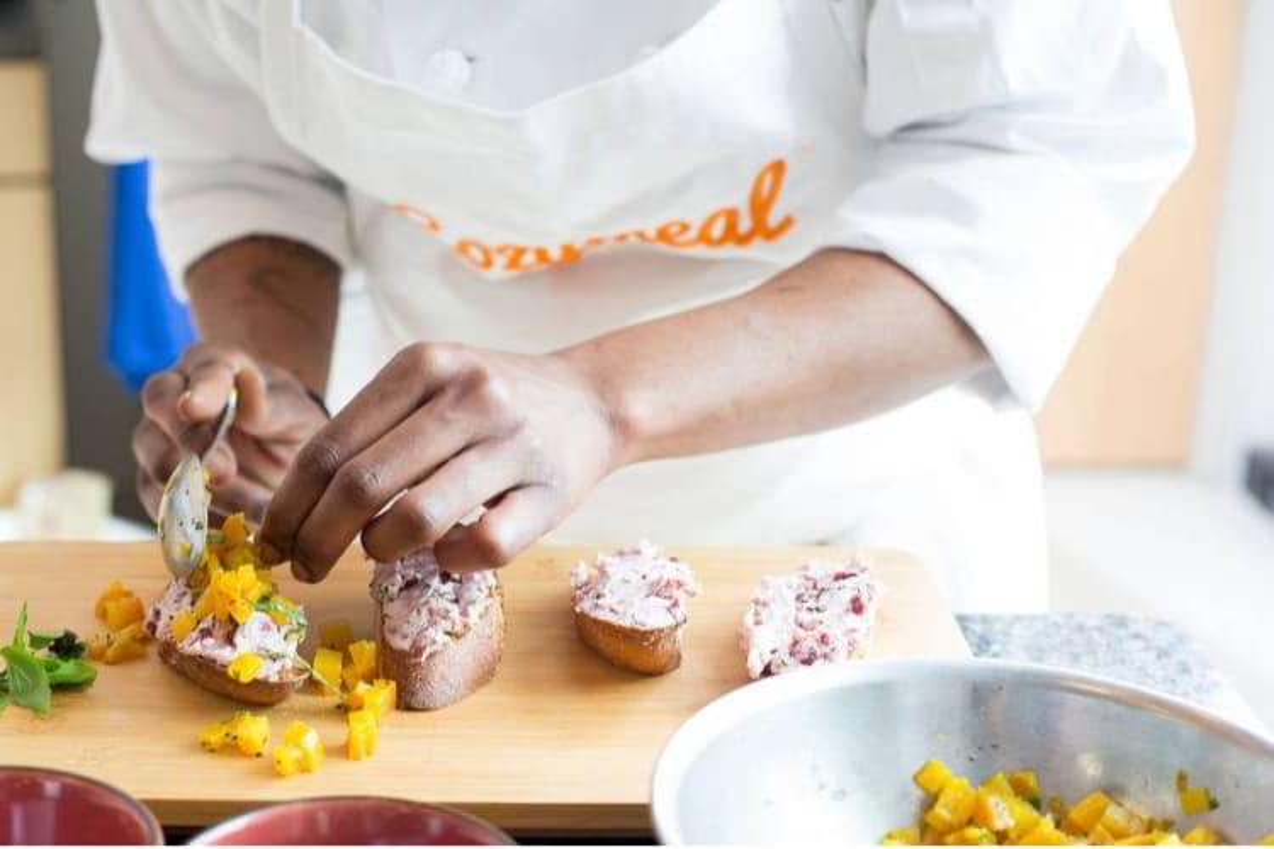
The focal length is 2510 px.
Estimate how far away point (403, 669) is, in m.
1.164
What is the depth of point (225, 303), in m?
1.513
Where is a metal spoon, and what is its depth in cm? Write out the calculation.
Position in the image: (191, 503)
Edges: (170, 571), (231, 387)
Size in pixels = sqrt((231 - 170)^2 + (571 - 387)^2) = 194 px
True size: about 9.4 cm
Depth = focal length * true size / size in pixels = 2510 * 9.4 / 194 = 121.6 cm
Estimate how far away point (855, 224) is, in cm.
127.4
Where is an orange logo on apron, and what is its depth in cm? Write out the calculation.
Position in the image: (659, 235)
Edges: (394, 211), (792, 218)
Size in pixels = sqrt((792 - 394)^2 + (218 - 211)^2) = 398 px
True size: about 21.8 cm
Depth = focal length * true size / size in pixels = 2510 * 21.8 / 398 = 137.5 cm
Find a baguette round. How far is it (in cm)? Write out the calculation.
Position in the image: (226, 683)
Edges: (160, 659), (289, 695)
Size in pixels = sqrt((289 - 160)^2 + (695 - 659)^2) = 134 px
True size: about 6.2 cm
Depth = focal length * true size / size in pixels = 2510 * 6.2 / 134 = 116.1 cm
